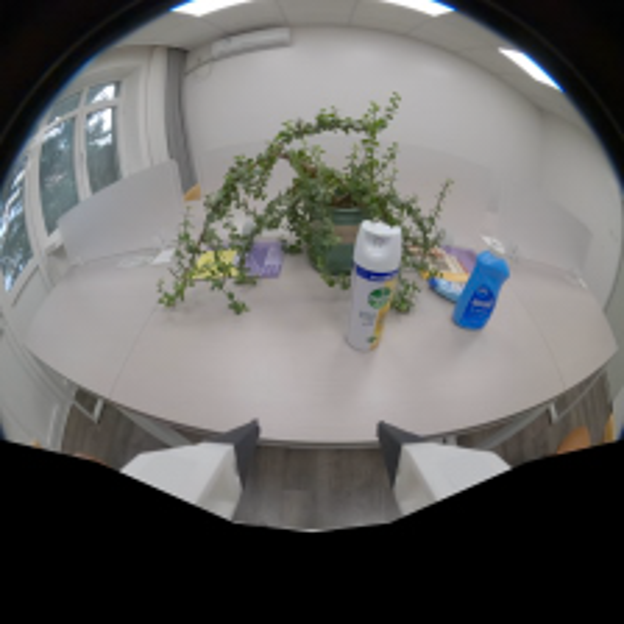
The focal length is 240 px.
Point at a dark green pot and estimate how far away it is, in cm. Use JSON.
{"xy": [338, 238], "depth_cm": 39.8}
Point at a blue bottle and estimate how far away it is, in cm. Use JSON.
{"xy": [480, 293], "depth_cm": 37.5}
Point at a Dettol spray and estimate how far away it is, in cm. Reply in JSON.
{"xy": [371, 285], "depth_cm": 31.5}
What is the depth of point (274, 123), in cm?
146.6
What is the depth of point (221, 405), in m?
0.336
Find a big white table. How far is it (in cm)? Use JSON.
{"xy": [210, 349], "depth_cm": 41.5}
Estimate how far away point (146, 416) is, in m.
0.320
